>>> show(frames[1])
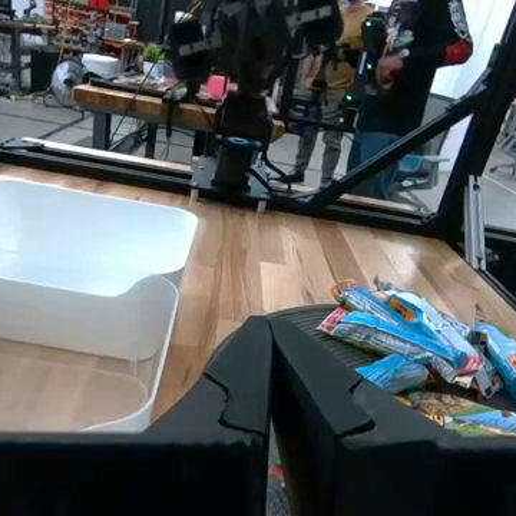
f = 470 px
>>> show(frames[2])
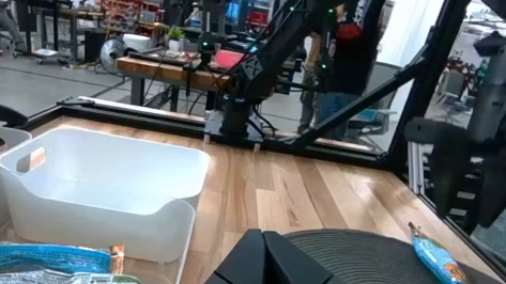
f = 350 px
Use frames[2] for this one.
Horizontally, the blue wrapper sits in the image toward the left.
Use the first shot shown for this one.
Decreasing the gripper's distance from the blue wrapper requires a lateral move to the right.
